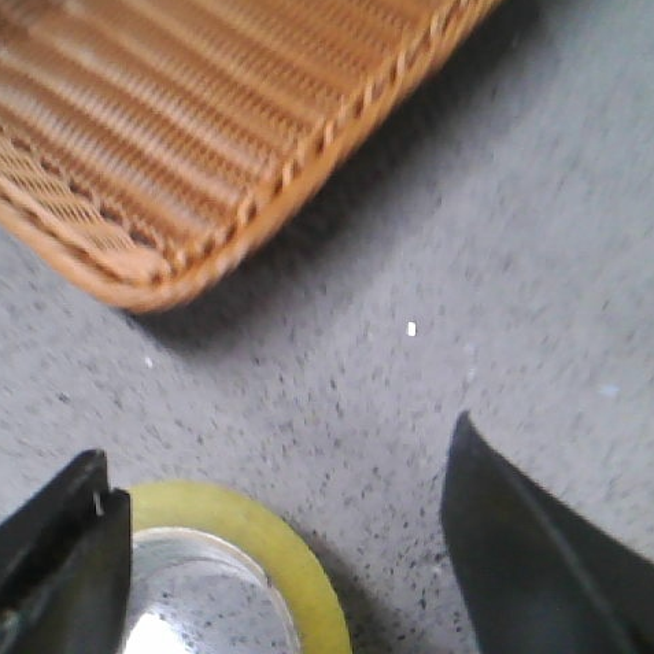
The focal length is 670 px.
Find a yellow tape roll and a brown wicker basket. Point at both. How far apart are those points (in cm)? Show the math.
Yellow tape roll: at (214, 510), depth ~ 21.0 cm
Brown wicker basket: at (141, 136), depth ~ 32.7 cm
Offset across the image ~ 15.3 cm
Depth offset = 32.7 - 21.0 = 11.7 cm
Total distance = sqrt(offset across the image**2 + depth offset**2) = sqrt(15.3**2 + 11.7**2) = 19.3 cm
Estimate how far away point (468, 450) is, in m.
0.11
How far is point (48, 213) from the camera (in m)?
0.24
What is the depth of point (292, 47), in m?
0.35
